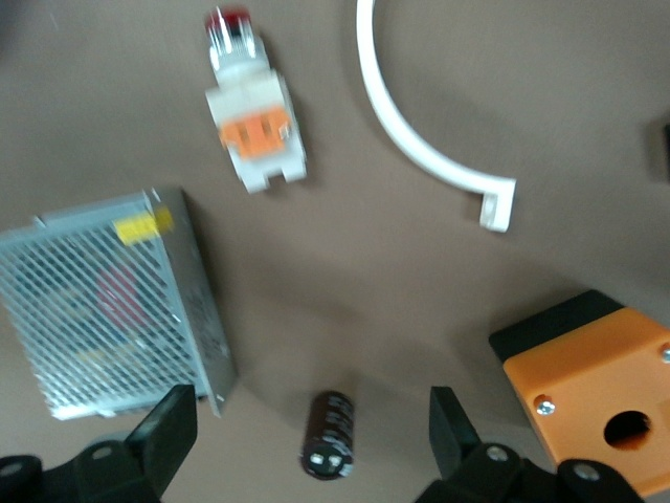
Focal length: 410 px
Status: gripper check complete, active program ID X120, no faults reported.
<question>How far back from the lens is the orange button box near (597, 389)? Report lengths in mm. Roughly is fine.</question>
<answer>184</answer>
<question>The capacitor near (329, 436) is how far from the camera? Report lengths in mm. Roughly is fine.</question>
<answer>221</answer>
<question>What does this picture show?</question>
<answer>It shows a gripper's view of several electrical parts and a curved white piece spread out on a plain brownish-grey surface.</answer>
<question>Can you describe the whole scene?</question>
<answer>A metal box with a mesh cover lies on the left, with a small white and orange part with a red end above it and a curved white strip at the top. A dark cylinder lies near the bottom between two black gripper fingers, and an orange and black box with a round hole is on the right. Everything rests on a plain brownish-grey surface.</answer>
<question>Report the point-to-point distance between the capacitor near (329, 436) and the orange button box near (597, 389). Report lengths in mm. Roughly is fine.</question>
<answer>134</answer>
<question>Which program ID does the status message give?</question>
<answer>The active program ID is X120.</answer>
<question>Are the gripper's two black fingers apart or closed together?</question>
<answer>Apart</answer>
